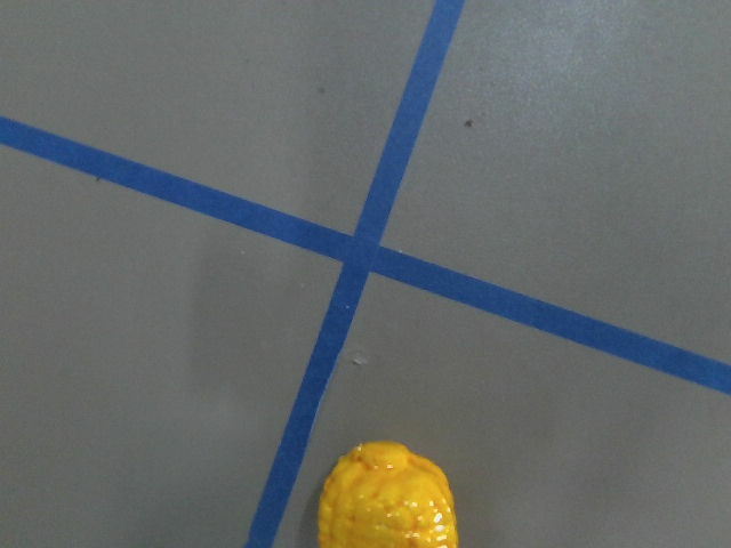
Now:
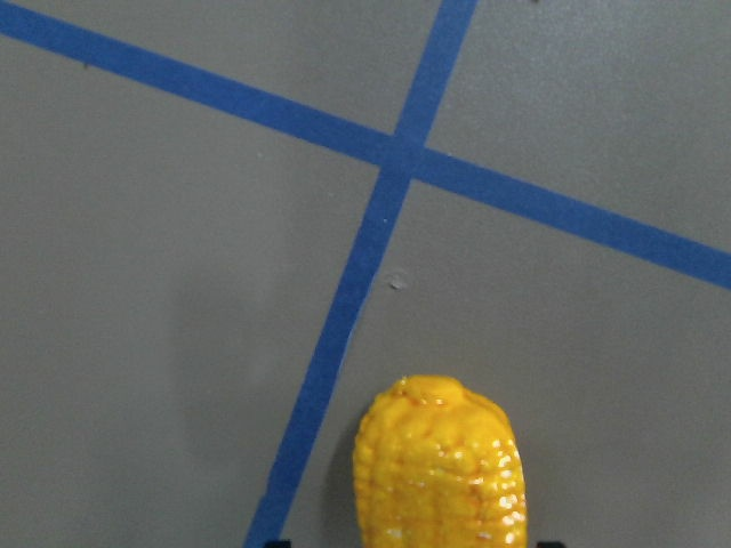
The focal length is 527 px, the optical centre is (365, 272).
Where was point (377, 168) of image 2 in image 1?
[340, 263]
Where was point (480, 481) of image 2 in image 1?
[417, 534]
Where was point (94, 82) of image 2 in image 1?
[104, 193]
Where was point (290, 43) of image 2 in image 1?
[267, 161]
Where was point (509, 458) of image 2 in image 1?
[442, 515]
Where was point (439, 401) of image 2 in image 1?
[388, 465]
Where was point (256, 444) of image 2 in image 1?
[240, 497]
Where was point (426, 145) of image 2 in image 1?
[381, 244]
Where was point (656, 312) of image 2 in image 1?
[576, 382]
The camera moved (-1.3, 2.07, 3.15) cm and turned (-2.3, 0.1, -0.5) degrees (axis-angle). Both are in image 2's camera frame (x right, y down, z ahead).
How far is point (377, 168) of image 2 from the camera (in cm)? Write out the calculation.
In image 1: (340, 263)
Lens distortion: small
Corrected for the turn = (340, 263) rotated by (2.3, -0.1, 0.5) degrees = (339, 242)
Parallax in y = 242 - 168 = 74 px
Pixels from centre = 242 - 272 = -30 px
Depth = (focal length × move down - pixels from centre × move ahead) / parallax = (527 × 2.07 - (-30) × 3.15) / 74 = (1090.89 - (-94.5)) / 74 = 1185.39 / 74 = 16.0 cm
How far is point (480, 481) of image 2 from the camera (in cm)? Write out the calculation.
In image 1: (417, 534)
Lens distortion: small
Corrected for the turn = (417, 534) rotated by (2.3, -0.1, 0.5) degrees = (413, 509)
Parallax in x = 413 - 480 = -67 px
Pixels from centre = 413 - 365 = 48 px
Depth = (focal length × move right - pixels from centre × move ahead) / parallax = (527 × (-1.3) - 48 × 3.15) / (-67) = (-685.1 - 151.2) / (-67) = -836.3 / (-67) = 12.5 cm
